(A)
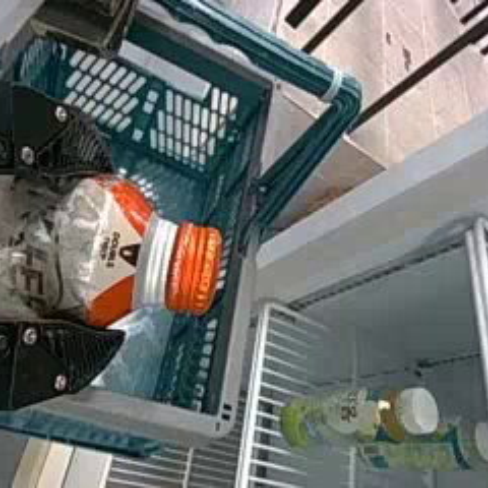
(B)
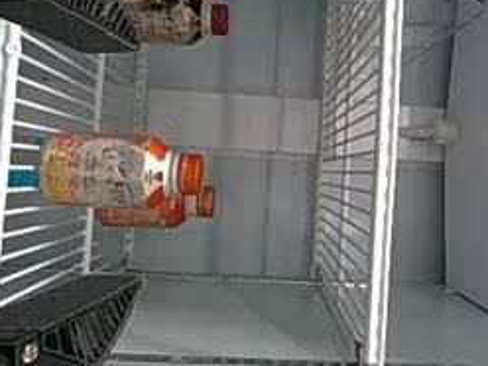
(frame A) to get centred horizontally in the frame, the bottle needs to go left.
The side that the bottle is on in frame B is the left.
